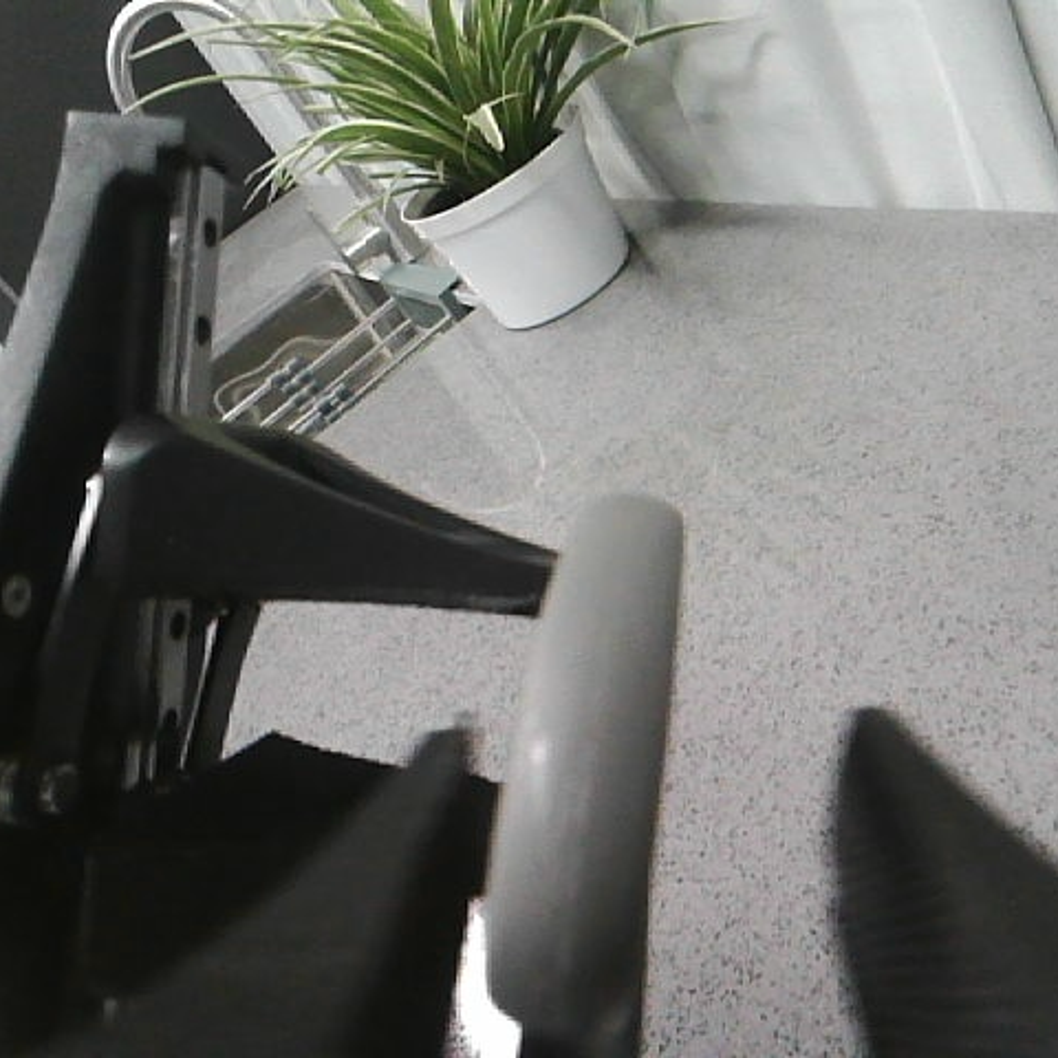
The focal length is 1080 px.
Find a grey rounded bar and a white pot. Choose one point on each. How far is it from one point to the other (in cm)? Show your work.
Grey rounded bar: at (571, 772), depth ≈ 7.7 cm
White pot: at (521, 221), depth ≈ 93.5 cm
Gap across the image ≈ 28.7 cm
Depth gap = 93.5 - 7.7 = 85.8 cm
Distance = √(gap across the image² + depth gap²) = √(28.7² + 85.8²) = 90.5 cm
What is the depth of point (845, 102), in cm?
79.0
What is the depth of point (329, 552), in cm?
15.6
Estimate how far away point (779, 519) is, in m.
0.603
